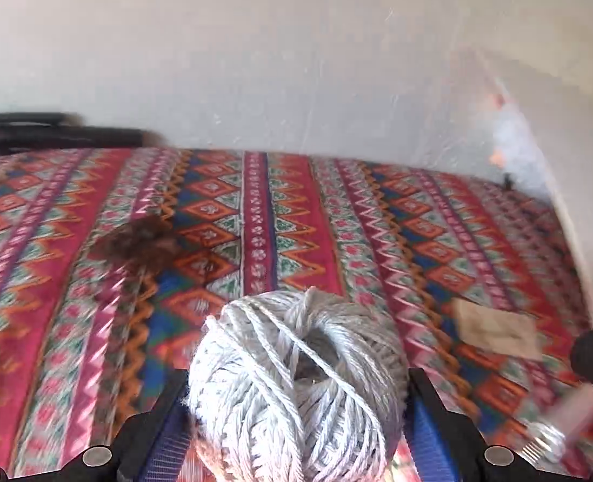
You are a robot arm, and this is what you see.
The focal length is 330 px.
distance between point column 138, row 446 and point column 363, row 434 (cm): 5.8
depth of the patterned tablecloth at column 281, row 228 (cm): 33.4
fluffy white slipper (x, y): no fluffy white slipper in this image
